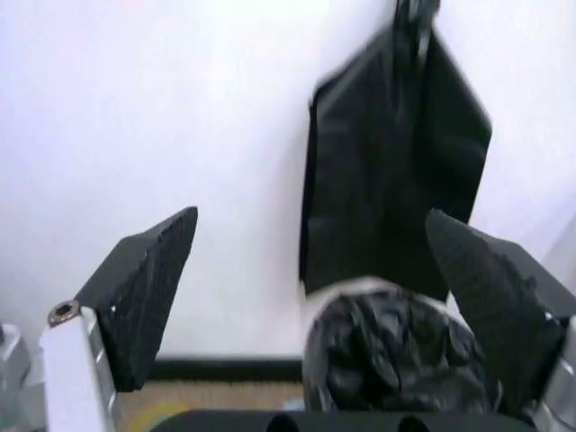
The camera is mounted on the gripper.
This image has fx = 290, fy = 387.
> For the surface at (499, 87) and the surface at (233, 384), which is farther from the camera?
surface at (233, 384)
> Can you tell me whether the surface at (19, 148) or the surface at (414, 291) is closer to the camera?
surface at (19, 148)
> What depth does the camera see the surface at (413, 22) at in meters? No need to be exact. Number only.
0.44
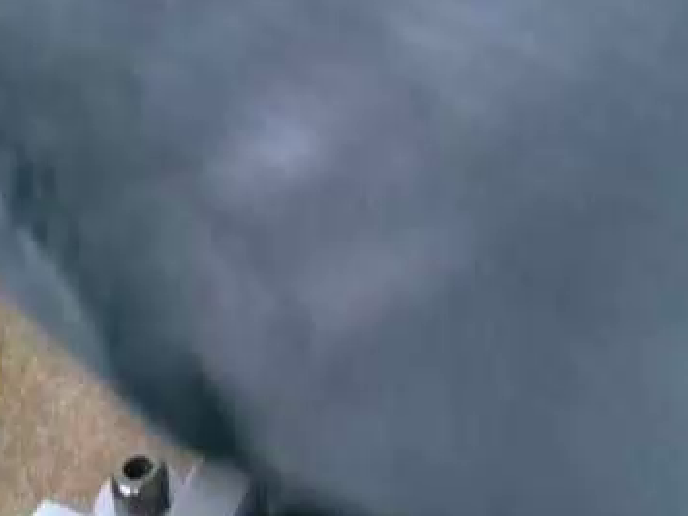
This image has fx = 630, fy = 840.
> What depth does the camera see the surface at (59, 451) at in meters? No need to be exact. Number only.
0.41
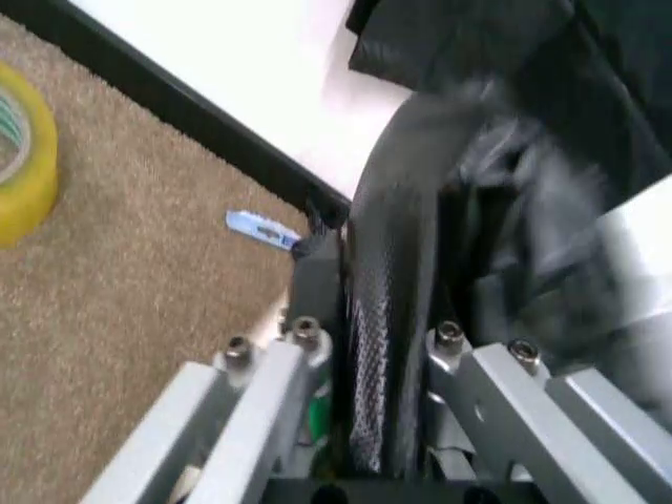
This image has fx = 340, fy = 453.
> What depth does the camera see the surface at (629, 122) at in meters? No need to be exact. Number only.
0.30
